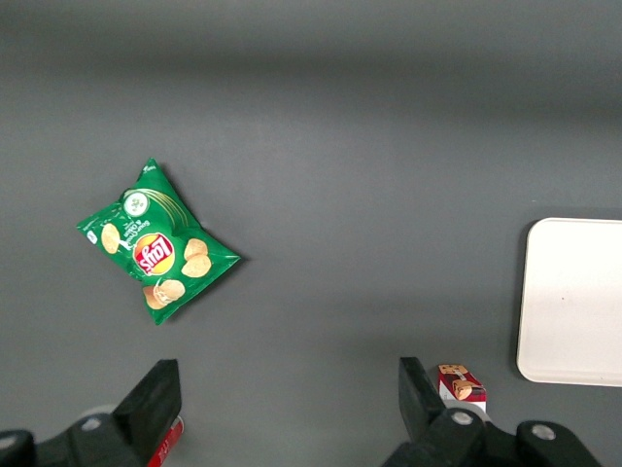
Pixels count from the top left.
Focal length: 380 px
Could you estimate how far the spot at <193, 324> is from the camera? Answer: 61.8 cm
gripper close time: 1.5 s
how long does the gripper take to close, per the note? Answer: 1.5 s
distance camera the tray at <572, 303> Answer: 60.6 cm
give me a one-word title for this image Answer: Snacks
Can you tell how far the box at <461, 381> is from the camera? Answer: 55.9 cm
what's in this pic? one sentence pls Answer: A green Lay's-style chip bag, a pale tray and a small red snack box sit on a grey surface, with black gripper fingers and part of a red object at the bottom edge.
